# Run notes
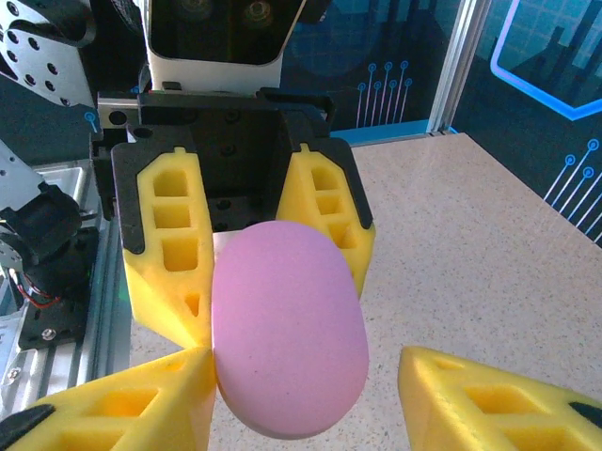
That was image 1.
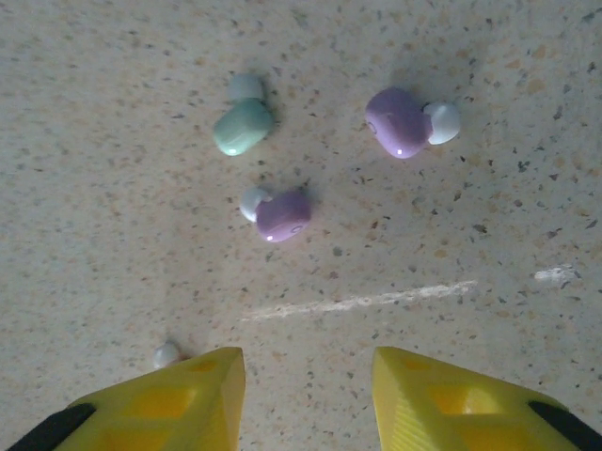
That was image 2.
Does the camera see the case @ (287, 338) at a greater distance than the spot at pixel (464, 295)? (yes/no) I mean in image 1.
no

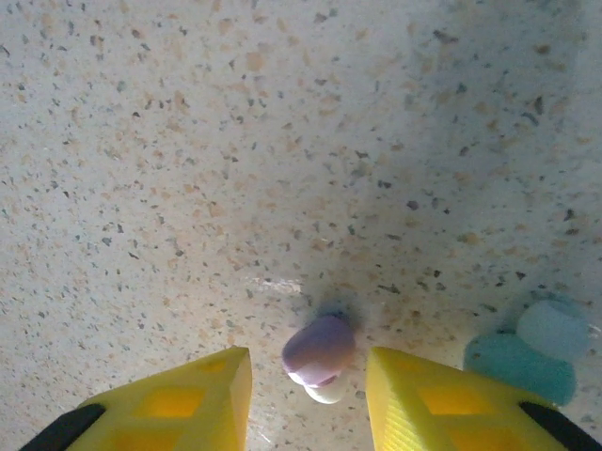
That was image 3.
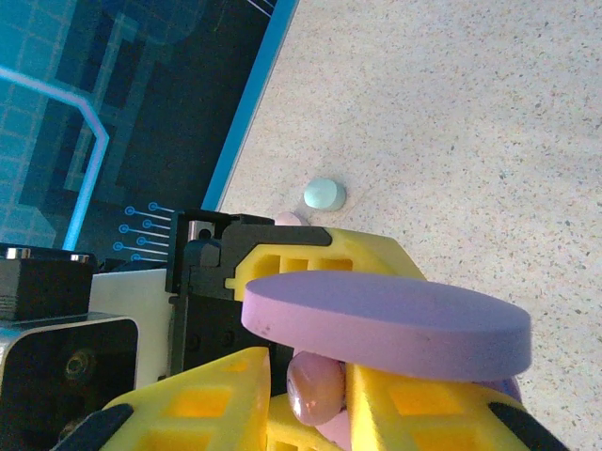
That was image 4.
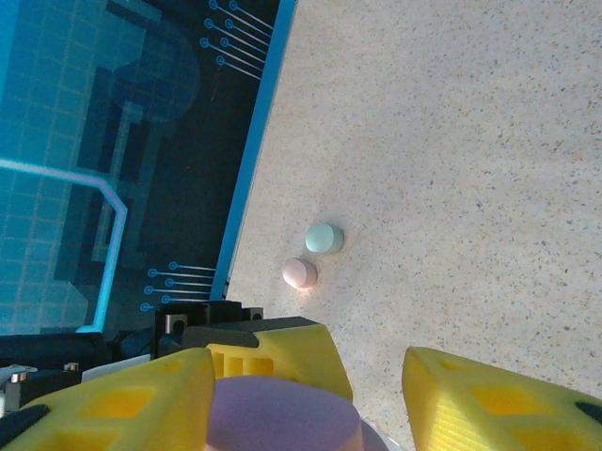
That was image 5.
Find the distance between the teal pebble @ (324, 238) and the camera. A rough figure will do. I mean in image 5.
514 mm

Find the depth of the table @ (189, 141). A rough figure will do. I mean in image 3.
98 mm

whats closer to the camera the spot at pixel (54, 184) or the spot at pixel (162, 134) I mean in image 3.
the spot at pixel (162, 134)

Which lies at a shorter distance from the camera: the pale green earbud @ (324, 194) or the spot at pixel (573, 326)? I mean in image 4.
the spot at pixel (573, 326)

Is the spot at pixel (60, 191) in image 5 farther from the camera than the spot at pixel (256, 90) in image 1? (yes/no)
yes

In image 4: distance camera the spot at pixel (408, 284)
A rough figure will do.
83 mm

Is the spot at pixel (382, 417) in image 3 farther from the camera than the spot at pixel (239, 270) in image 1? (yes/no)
no

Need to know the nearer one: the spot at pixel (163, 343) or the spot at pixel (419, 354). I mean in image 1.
the spot at pixel (419, 354)

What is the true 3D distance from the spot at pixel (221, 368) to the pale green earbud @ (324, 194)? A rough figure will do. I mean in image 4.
417 mm

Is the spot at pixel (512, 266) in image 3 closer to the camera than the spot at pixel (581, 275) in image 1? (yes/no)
yes

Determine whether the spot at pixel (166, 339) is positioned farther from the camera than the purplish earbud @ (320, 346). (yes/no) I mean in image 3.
yes

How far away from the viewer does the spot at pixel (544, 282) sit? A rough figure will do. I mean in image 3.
77 mm

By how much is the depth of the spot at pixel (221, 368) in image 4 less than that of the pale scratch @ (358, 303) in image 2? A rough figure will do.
67 mm

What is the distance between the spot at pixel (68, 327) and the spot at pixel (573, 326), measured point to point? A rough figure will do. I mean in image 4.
352 mm

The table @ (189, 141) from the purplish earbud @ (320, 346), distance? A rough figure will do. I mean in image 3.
64 mm

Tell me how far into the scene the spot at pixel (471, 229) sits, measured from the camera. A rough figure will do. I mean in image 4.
370 mm

